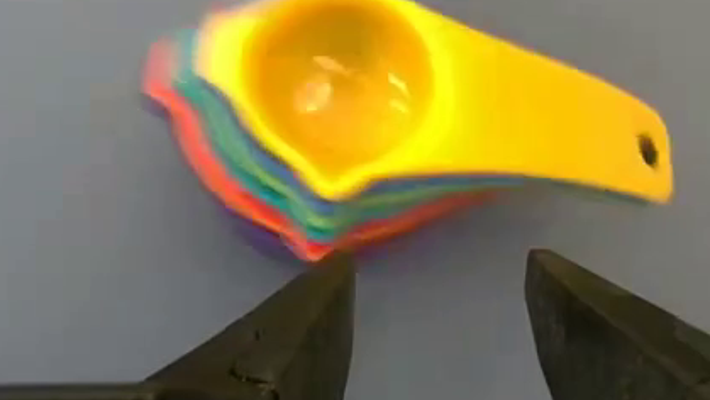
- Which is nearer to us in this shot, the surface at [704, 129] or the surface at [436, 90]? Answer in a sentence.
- The surface at [704, 129] and the surface at [436, 90] differ in depth, and the closer of them is the surface at [436, 90].
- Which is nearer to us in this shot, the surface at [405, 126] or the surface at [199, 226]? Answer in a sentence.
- The surface at [405, 126] and the surface at [199, 226] differ in depth, and the closer of them is the surface at [405, 126].
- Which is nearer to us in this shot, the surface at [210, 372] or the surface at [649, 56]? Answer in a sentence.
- The surface at [210, 372] and the surface at [649, 56] differ in depth, and the closer of them is the surface at [210, 372].
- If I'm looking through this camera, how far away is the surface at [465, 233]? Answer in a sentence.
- The camera is separated from the surface at [465, 233] by 7.8 in.
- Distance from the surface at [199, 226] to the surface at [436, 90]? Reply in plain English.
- Straight-line distance, the surface at [436, 90] to the surface at [199, 226]: 3.8 in.
